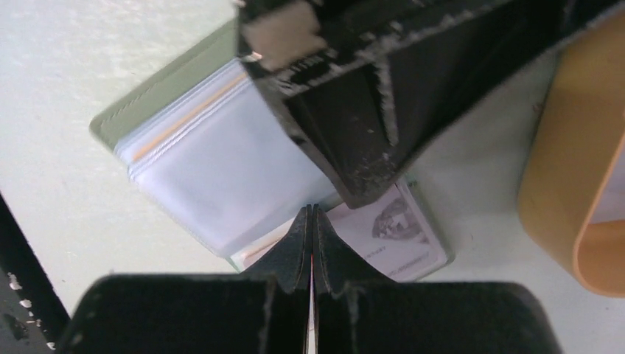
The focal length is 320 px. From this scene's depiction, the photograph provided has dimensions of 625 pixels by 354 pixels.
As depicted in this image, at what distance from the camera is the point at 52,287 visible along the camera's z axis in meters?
0.17

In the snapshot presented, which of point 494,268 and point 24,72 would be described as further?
point 494,268

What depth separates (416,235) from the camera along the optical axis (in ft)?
0.54

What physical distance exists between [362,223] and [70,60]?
140 mm

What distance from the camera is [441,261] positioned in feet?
0.57

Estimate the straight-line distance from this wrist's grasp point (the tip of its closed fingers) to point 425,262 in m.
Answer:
0.07

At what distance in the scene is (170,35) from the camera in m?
0.12

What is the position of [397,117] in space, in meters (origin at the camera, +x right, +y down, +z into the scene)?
(0.023, -0.017, 0.090)

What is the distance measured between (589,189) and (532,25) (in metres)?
0.08

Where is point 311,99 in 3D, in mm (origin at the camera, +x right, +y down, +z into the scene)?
(-1, -19, 76)

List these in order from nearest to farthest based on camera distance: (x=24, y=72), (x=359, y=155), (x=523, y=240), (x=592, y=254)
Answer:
(x=359, y=155) → (x=24, y=72) → (x=592, y=254) → (x=523, y=240)

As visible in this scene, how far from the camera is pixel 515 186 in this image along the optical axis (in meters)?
0.16

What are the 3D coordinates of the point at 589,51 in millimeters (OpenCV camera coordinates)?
(104, -48, 120)

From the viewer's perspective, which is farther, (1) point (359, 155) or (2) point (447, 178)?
(2) point (447, 178)

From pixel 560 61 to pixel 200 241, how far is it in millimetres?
179

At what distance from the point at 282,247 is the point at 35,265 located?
14.9cm

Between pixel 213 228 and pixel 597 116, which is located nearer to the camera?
pixel 597 116

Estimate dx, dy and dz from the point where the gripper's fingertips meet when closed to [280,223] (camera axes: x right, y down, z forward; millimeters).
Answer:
(-15, 6, 5)

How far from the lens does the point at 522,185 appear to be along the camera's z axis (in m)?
0.15

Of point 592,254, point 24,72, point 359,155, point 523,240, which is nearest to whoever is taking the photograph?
point 359,155

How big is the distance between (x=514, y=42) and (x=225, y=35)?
97mm

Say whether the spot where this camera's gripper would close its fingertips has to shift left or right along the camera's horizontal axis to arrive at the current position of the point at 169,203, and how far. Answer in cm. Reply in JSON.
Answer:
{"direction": "left", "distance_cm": 6.2}

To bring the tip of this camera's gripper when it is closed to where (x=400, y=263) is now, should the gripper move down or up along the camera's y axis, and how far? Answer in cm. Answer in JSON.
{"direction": "down", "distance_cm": 2.9}

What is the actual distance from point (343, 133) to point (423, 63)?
27mm

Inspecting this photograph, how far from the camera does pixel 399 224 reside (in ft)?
0.52

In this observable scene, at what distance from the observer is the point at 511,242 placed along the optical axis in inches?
7.08

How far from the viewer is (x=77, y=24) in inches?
4.58
